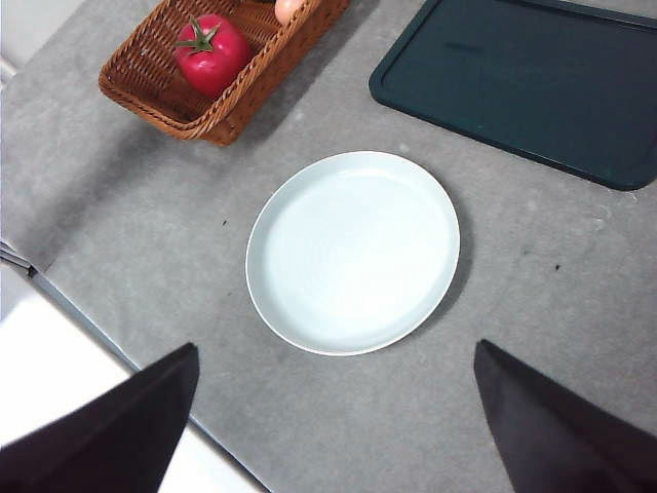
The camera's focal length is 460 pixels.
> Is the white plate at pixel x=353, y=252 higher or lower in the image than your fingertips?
higher
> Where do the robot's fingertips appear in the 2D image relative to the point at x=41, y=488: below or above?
above
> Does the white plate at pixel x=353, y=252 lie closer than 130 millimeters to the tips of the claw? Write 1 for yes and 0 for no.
0
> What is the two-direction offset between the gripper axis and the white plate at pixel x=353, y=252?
right: 14 millimeters; down: 78 millimeters
